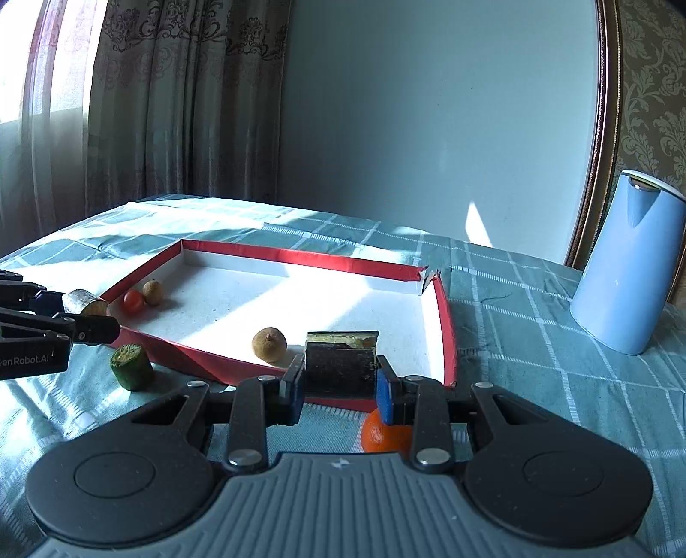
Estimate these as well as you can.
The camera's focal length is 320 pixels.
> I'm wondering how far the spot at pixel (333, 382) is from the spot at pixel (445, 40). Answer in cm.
121.0
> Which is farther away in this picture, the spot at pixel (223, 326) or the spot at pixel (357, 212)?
spot at pixel (357, 212)
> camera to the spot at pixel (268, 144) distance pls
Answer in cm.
132.3
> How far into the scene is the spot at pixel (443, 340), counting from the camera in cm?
26.9
